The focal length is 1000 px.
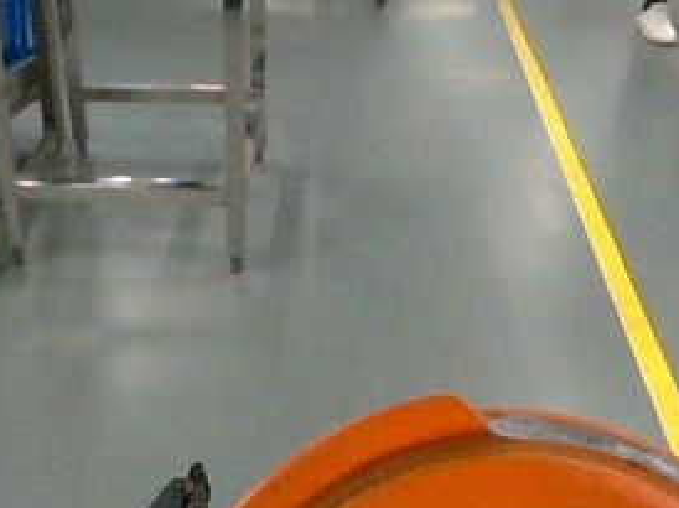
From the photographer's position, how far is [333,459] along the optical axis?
7.0 centimetres

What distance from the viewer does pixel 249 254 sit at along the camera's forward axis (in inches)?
87.69

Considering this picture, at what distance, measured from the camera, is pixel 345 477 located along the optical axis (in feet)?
0.230

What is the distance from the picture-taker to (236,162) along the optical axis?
2017 mm

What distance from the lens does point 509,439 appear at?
0.070 metres

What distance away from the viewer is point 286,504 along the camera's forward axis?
69 mm

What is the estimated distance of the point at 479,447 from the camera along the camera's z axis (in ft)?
0.229

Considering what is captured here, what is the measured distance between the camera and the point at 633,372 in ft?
6.157
